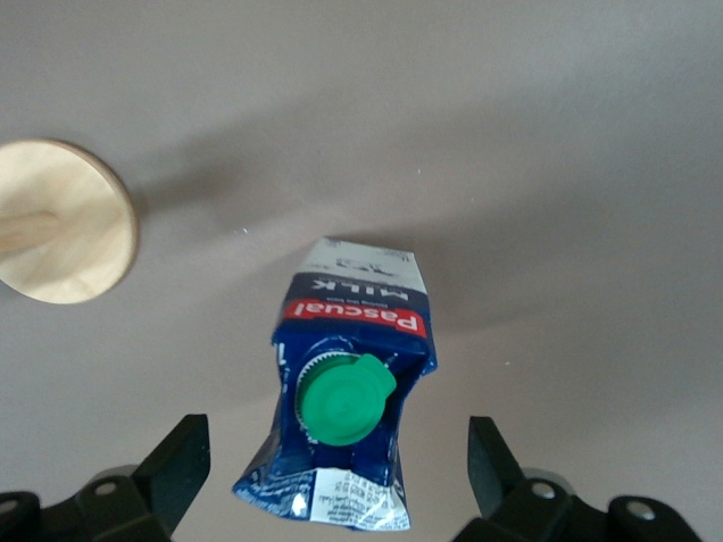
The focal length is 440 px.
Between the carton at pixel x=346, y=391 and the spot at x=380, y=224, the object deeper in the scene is the spot at x=380, y=224.
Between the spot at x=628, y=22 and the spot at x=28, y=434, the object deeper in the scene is the spot at x=28, y=434.
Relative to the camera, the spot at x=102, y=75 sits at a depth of 31.3 centimeters.
